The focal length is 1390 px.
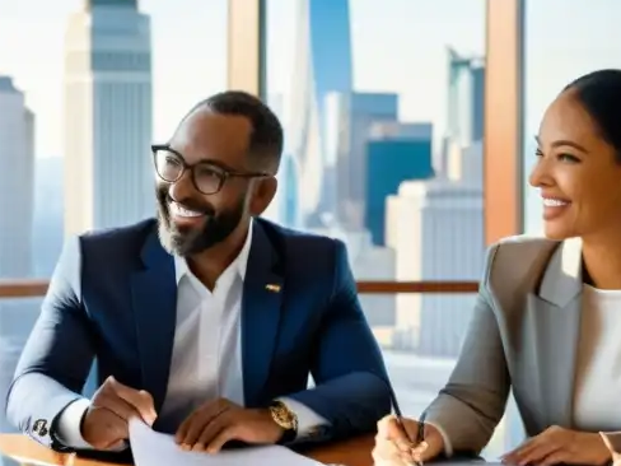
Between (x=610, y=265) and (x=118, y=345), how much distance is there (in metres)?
0.99

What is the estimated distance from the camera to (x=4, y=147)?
6.39m

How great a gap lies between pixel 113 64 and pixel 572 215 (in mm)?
4317

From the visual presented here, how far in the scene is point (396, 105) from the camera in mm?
7539

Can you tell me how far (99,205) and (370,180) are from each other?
1947 mm

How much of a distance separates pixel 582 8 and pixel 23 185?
9.45 ft

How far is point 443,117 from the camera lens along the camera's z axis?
7411 mm

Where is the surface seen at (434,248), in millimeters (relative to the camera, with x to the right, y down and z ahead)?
(592, 76, 6678)

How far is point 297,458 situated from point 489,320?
0.60 m

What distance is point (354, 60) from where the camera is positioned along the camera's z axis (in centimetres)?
724

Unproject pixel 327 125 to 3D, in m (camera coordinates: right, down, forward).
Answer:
(0.09, -0.60, 7.73)

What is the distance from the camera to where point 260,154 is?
298 centimetres

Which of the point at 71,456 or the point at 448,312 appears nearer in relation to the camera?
the point at 71,456

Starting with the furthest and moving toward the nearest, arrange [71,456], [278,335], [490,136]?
[490,136], [278,335], [71,456]

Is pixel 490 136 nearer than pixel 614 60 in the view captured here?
Yes

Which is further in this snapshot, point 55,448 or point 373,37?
point 373,37

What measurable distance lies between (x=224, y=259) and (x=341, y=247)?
0.25 meters

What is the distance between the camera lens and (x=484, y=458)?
7.83 ft

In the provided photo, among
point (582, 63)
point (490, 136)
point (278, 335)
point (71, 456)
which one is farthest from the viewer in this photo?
point (582, 63)

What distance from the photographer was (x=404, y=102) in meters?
7.50

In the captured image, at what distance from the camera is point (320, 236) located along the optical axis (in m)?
3.05

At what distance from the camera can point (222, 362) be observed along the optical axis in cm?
291

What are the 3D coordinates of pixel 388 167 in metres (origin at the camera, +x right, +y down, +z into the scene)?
(0.45, -0.37, 7.97)
